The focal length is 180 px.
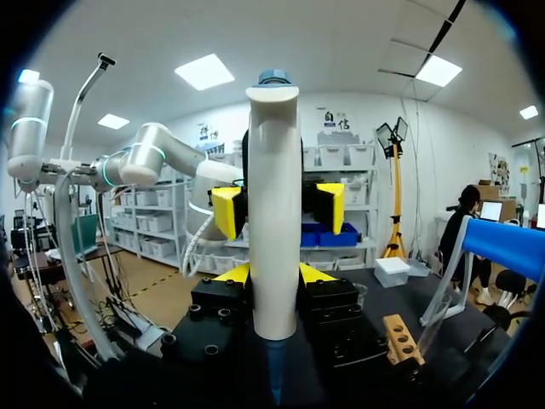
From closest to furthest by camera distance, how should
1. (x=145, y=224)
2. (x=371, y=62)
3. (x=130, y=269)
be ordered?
(x=371, y=62)
(x=130, y=269)
(x=145, y=224)

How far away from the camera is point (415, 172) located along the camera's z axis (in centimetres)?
200.7

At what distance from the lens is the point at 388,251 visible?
4.967 feet

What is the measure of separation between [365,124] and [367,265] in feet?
6.402

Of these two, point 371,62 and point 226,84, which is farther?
point 226,84

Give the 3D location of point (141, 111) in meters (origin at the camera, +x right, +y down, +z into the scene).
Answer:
(-2.439, -1.595, 2.287)

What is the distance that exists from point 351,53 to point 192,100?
7.925ft

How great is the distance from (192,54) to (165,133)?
69.73 inches

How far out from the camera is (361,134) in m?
2.190

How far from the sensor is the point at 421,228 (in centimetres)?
199.0

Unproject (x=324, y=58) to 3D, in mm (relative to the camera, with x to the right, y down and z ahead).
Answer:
(560, -1621, 1548)

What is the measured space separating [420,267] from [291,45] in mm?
2121

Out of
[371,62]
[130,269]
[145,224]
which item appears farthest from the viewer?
[145,224]

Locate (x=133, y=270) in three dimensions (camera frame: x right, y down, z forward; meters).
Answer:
(-2.183, 1.090, 1.933)

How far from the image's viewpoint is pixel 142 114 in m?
2.401

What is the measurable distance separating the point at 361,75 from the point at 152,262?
425.1cm

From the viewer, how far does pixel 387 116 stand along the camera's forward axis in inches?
82.12

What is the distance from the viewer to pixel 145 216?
2.443 meters

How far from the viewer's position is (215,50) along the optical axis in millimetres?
1366

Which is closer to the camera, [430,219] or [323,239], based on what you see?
[323,239]

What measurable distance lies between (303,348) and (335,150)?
1.844 metres

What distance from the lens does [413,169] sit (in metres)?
2.018

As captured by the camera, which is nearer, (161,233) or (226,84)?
(226,84)
